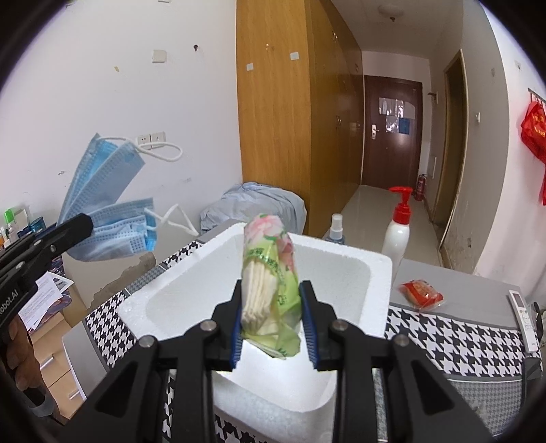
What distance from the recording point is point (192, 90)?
3.294 ft

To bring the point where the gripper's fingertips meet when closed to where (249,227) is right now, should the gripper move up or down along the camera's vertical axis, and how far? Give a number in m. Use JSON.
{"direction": "up", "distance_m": 0.039}

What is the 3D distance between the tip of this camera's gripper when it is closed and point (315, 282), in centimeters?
9.4

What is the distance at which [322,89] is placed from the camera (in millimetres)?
1235

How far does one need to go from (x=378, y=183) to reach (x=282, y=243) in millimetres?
3840

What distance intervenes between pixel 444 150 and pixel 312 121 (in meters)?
1.921

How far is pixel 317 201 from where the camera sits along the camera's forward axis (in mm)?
1604

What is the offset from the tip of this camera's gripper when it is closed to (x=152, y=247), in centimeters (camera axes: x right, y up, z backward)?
(-8.7, 2.6, -0.1)

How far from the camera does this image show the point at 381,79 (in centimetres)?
244.3

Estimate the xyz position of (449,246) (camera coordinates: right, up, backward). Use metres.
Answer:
(1.610, -0.131, -1.403)

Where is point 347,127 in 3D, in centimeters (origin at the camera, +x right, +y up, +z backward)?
(84.3, 118.1, -205.1)

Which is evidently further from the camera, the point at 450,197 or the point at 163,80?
the point at 450,197

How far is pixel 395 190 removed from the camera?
9.76 inches

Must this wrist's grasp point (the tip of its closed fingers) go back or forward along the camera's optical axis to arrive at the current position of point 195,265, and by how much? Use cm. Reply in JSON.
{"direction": "forward", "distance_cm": 4.9}

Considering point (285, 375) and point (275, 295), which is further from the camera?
point (285, 375)

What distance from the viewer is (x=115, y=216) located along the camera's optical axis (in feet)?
0.408

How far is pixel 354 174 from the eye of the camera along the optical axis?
284.7 centimetres

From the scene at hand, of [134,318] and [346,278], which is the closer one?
[134,318]

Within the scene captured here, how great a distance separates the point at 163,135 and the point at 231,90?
67.1cm

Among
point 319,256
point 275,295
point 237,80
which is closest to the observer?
point 275,295

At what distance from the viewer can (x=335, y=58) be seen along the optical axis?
1353mm

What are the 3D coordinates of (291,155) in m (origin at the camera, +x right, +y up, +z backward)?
(0.127, 0.522, -1.361)

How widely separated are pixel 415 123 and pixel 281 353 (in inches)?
151.10

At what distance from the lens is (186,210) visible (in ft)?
4.123

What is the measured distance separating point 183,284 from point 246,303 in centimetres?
10.5

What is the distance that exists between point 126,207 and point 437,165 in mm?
3211

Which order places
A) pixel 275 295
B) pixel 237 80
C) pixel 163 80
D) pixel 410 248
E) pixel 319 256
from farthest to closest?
pixel 410 248 > pixel 237 80 > pixel 163 80 > pixel 319 256 > pixel 275 295
